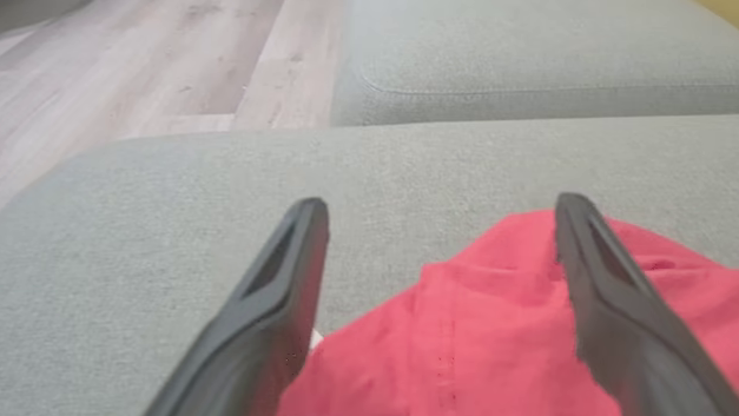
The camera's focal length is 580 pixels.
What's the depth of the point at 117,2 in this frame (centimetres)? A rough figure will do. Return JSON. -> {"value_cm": 208}
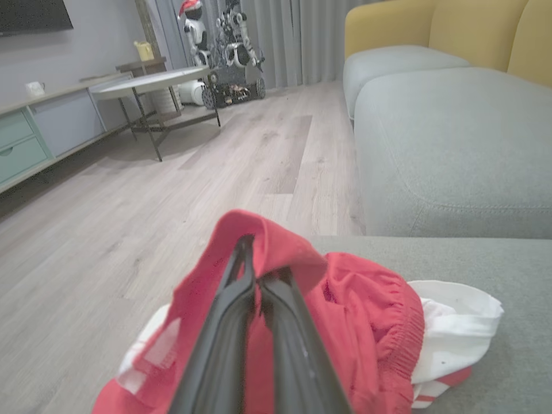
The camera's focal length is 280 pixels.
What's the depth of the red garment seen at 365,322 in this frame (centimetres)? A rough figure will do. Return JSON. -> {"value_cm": 17}
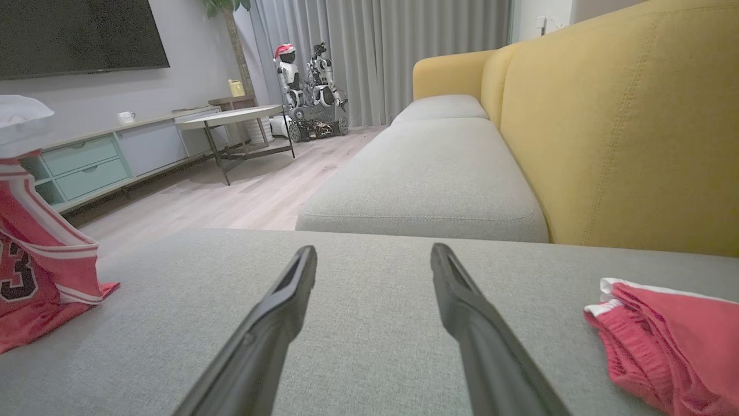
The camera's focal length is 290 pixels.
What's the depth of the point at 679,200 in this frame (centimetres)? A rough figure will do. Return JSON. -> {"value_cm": 39}
